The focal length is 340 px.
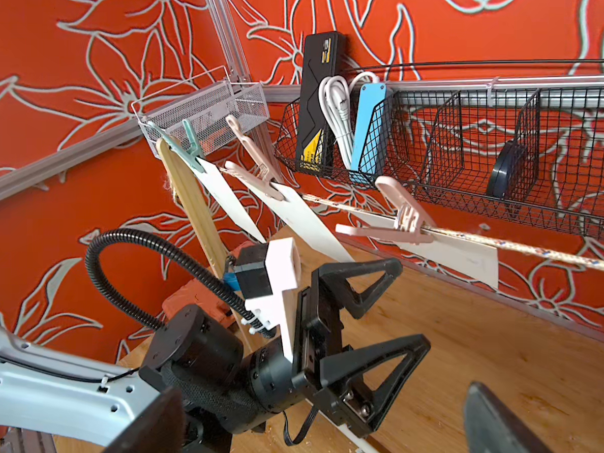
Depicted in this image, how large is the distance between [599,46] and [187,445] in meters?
0.595

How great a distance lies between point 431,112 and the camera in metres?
0.577

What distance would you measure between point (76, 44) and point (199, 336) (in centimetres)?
65.9

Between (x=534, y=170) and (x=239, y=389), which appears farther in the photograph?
(x=534, y=170)

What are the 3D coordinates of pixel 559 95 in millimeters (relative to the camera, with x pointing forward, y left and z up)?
(413, -335, 159)

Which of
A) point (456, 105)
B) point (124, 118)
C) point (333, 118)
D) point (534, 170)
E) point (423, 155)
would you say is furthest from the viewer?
point (124, 118)

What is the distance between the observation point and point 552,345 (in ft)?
1.834

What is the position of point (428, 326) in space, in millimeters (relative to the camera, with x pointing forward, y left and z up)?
(660, -249, -179)

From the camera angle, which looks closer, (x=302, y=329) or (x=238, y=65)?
(x=302, y=329)

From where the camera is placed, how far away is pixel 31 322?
75.6 centimetres

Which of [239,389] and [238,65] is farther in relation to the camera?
[238,65]

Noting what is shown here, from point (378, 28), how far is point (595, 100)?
0.343 metres

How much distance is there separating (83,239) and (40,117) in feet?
0.797

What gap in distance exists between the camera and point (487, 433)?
0.083 m

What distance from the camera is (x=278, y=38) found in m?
0.754

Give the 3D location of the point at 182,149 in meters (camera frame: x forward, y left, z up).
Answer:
(0.373, 0.127, 0.078)

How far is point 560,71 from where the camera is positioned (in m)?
0.414

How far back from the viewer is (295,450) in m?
0.563

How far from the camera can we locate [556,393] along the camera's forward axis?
19.87 inches

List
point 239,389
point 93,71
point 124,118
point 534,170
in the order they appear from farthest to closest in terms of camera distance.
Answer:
1. point 124,118
2. point 93,71
3. point 534,170
4. point 239,389

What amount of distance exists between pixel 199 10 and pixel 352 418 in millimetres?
873

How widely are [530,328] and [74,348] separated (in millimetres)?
950

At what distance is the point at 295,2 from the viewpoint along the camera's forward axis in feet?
2.190
